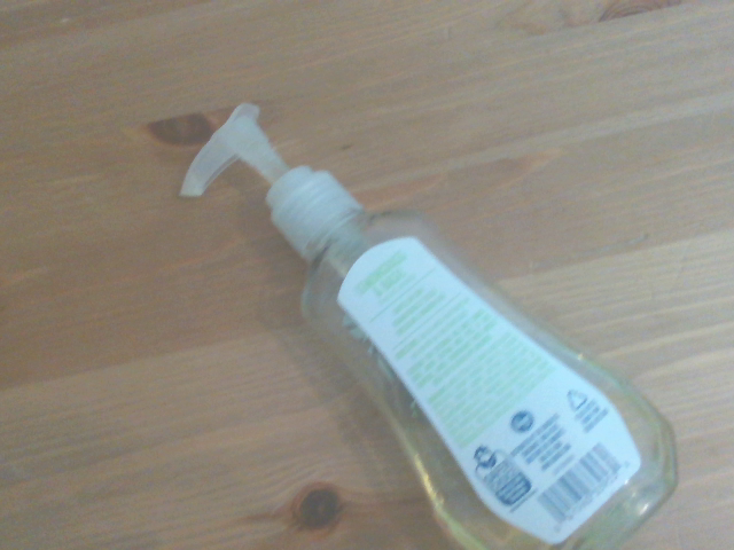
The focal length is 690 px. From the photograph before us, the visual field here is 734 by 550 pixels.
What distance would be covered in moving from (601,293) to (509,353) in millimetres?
66

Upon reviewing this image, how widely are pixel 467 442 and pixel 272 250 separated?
104mm

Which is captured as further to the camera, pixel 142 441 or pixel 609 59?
pixel 609 59

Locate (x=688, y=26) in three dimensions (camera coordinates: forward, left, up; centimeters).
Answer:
(27.2, -12.6, 10.0)

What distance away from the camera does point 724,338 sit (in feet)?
0.806

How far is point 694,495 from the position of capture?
235 millimetres

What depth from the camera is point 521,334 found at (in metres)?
0.205

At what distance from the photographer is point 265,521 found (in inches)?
9.33

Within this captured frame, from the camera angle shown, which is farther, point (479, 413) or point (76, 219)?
point (76, 219)

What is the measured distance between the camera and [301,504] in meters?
0.238

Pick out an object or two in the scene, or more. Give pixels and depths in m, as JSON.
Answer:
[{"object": "sanitizer", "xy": [460, 379], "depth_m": 0.203}]

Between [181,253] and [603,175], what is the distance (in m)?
0.160

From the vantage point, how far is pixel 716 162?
0.260 metres

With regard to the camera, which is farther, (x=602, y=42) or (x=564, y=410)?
(x=602, y=42)

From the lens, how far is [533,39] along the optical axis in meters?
0.273

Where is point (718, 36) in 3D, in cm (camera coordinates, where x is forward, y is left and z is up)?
(27.1, -13.8, 9.6)

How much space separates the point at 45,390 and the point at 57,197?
0.072 meters

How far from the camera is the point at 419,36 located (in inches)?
10.82
